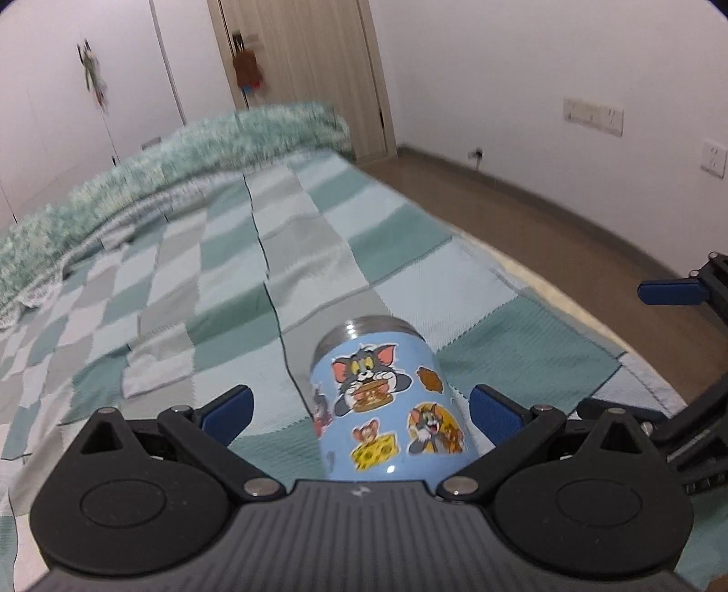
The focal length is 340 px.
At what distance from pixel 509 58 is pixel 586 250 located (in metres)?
0.818

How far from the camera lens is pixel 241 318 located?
331 millimetres

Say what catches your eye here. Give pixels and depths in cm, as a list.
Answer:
- blue cup [387, 405]: 14.9 cm
- checked blanket [182, 292]: 40.2 cm

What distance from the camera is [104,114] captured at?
1203 mm

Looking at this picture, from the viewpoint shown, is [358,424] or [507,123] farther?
[507,123]

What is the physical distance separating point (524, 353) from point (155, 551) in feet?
0.774

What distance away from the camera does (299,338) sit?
11.57 inches

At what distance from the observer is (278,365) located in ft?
0.912

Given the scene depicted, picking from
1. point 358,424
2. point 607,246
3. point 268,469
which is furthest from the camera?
point 607,246

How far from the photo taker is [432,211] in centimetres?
149.8

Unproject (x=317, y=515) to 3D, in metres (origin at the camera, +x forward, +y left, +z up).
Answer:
(0.052, 0.008, -0.038)

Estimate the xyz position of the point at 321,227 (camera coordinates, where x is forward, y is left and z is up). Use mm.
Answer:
(426, 54, 97)

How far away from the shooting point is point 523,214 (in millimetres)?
1311

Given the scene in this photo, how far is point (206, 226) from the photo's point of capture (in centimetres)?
55.4

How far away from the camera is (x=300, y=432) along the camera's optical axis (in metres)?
0.225

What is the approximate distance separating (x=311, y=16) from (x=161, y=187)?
1558 millimetres

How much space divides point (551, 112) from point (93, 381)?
57.74 inches

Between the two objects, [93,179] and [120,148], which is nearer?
[93,179]
